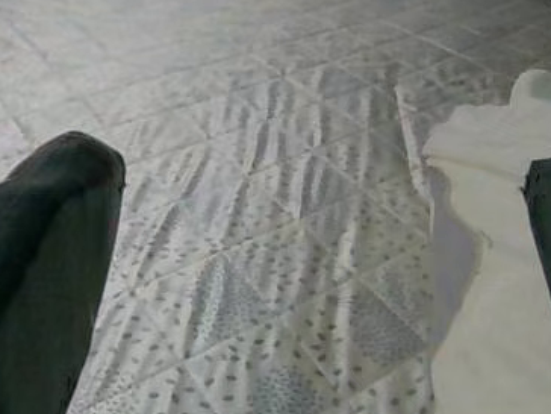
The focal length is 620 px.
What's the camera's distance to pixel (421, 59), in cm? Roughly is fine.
Approx. 96 cm
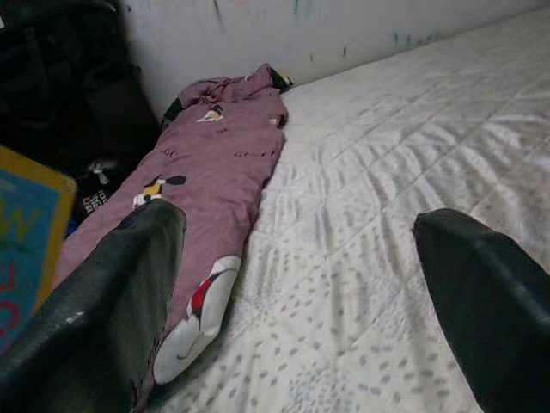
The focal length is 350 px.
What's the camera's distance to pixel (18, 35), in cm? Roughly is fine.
Approx. 92 cm
